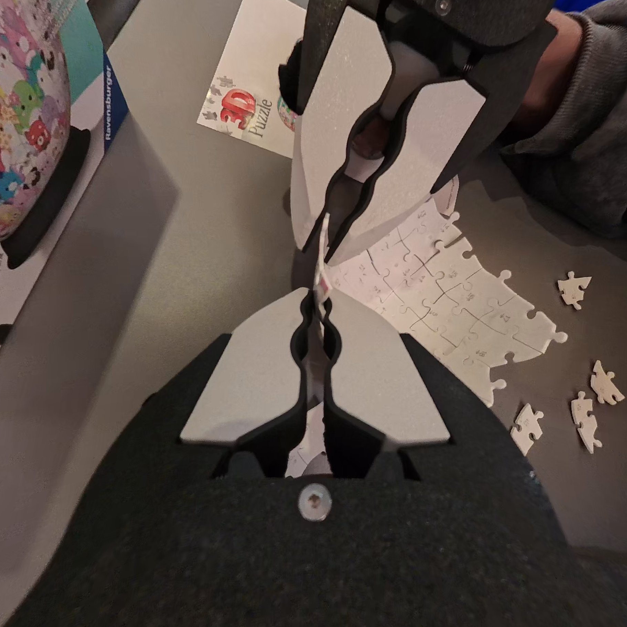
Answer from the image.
Give the depth of the puzzle box at (43,123) relative to the camera. Report lengths in centimeters.
Answer: Looking through the camera, the puzzle box at (43,123) is about 12 cm away.
Give the 3D distance separating the leaflet at (246,88) and the puzzle box at (43,123). Report lengths in centimeters.
Answer: Taking depth into account, the leaflet at (246,88) and the puzzle box at (43,123) are 14 cm apart.
distance from camera to the leaflet at (246,88) in centimeters?
Answer: Relative to the camera, the leaflet at (246,88) sits at a depth of 21 cm.
the surface at (268,383) or the surface at (571,350) nearer to camera
Answer: In this photo, of the surface at (268,383) and the surface at (571,350), the one closer to the camera is the surface at (268,383).
Check: the surface at (441,150) nearer than 20 cm to camera?
Answer: yes
